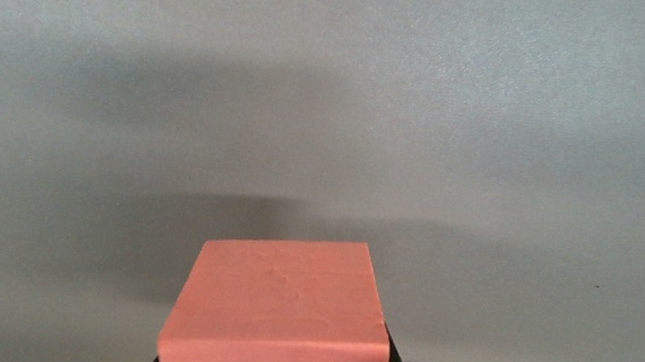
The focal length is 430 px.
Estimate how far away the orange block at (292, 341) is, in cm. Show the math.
Actual size ≈ 6.1 cm
Edge pixels: (159, 341), (387, 341)
Apparent size = 387 - 159 = 228 px
Depth = focal length * actual size / apparent size = 430 * 6.1 / 228 = 11.5 cm
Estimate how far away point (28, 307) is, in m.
0.26
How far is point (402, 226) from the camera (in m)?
0.24
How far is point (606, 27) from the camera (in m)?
0.21
